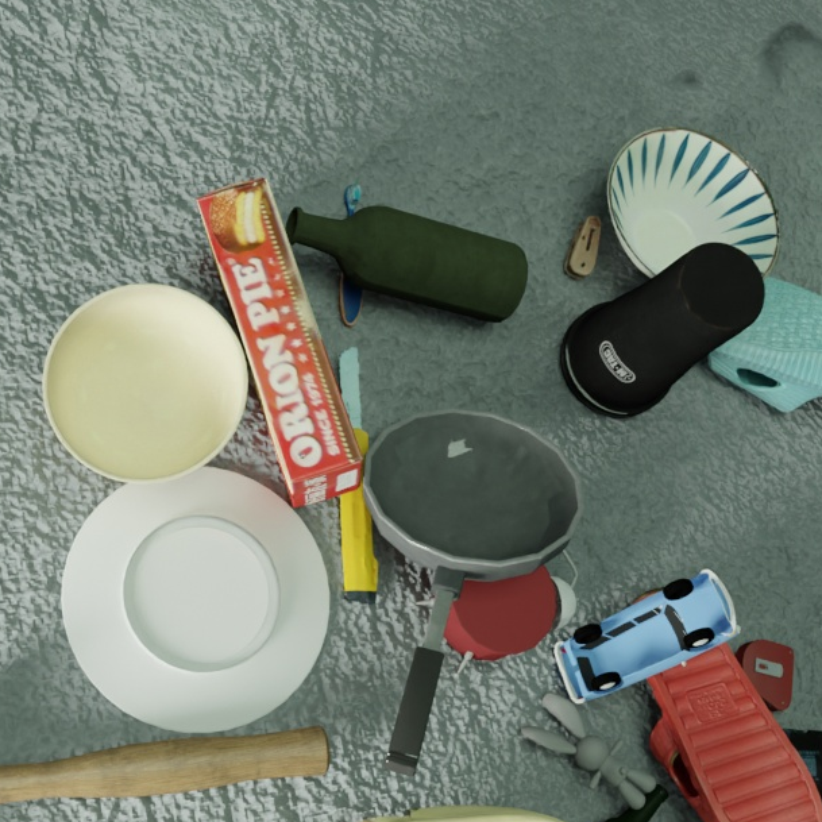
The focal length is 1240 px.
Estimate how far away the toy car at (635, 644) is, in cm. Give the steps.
Edge pixels: (561, 678), (731, 596)
True span across the line of sight ≈ 15.2 cm
Apparent span = √((731 − 561)² + (678 − 596)²) = 189 px
Depth = focal length × true span ÷ apparent span = 1240 × 15.2 ÷ 189 = 99.7 cm
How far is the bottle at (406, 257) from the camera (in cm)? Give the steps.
Edge pixels: (286, 222), (525, 290)
True span across the line of sight ≈ 21.0 cm
Apparent span = √((525 − 286)² + (290 − 222)²) = 248 px
Depth = focal length × true span ÷ apparent span = 1240 × 21.0 ÷ 248 = 105.0 cm
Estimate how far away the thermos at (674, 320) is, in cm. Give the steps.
Edge pixels: (568, 388), (763, 276)
True span across the line of sight ≈ 18.7 cm
Apparent span = √((763 − 568)² + (388 − 276)²) = 225 px
Depth = focal length × true span ÷ apparent span = 1240 × 18.7 ÷ 225 = 103.1 cm
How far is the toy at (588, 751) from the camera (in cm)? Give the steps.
Edge pixels: (540, 704), (656, 785)
True span across the line of sight ≈ 11.4 cm
Apparent span = √((656 − 540)² + (785 − 704)²) = 141 px
Depth = focal length × true span ÷ apparent span = 1240 × 11.4 ÷ 141 = 100.3 cm
